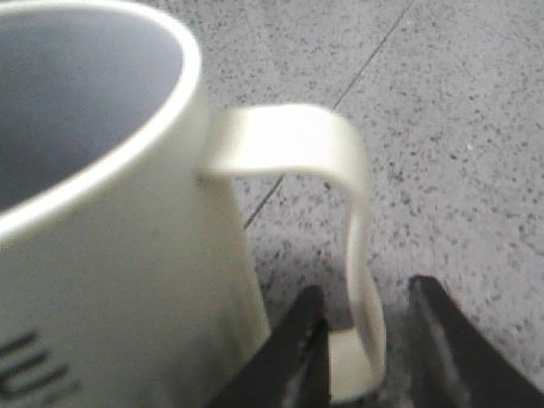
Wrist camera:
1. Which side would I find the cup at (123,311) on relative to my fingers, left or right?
left
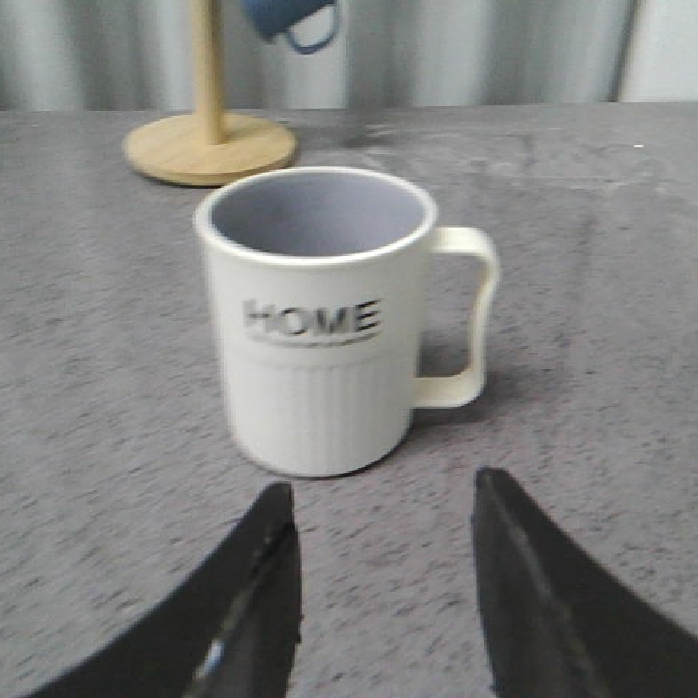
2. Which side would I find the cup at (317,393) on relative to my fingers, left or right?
left
